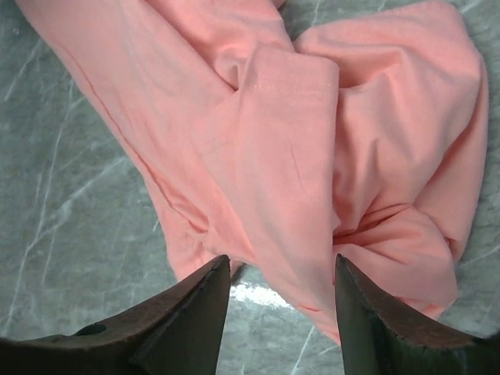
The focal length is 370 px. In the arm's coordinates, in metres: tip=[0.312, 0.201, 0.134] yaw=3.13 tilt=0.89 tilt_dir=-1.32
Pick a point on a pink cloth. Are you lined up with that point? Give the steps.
Pink cloth: pixel (286, 139)
Spot straight below the gripper: (312, 252)
Gap right in the image ≈ -0.019 m
Gap up in the image ≈ 0.063 m
Image right, in the arm's axes = (cos(yaw), sin(yaw)) = (cos(3.13), sin(3.13)) = (-1.000, 0.012)
Image up, in the arm's axes = (-sin(yaw), cos(yaw)) = (-0.012, -1.000)
Move = gap right × image right + gap up × image up = -0.019 × (-1.000, 0.012) + 0.063 × (-0.012, -1.000) = (0.018, -0.063) m
New position = tip + move = (0.312, 0.201) + (0.018, -0.063) = (0.330, 0.138) m
Distance to move = √(0.018² + (-0.063)²) = 0.066 m
Lined up (within 0.02 m)? 0.066 ≥ 0.02, so no
